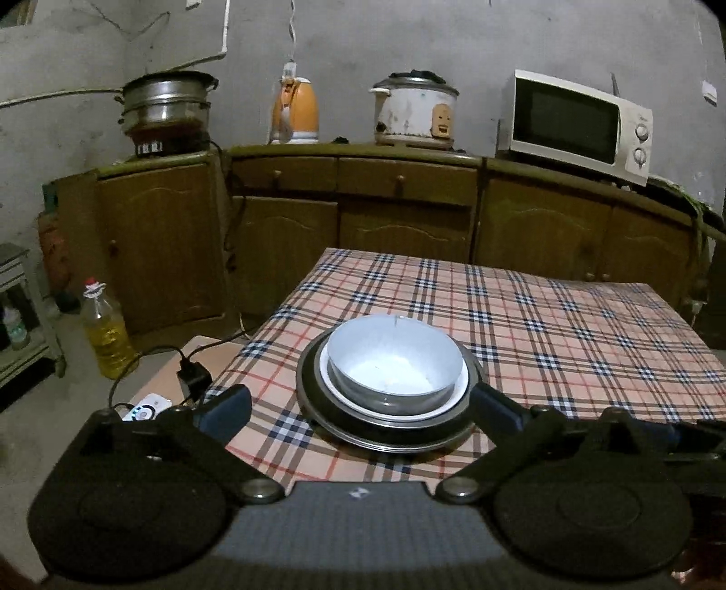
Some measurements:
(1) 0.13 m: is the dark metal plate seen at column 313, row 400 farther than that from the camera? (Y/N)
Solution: Y
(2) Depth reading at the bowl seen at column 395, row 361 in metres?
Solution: 0.353
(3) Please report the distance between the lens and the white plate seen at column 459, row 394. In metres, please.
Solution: 0.303
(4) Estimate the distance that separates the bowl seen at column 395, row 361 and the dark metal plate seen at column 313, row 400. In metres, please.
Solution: 0.095
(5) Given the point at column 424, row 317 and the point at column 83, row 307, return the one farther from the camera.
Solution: point at column 83, row 307
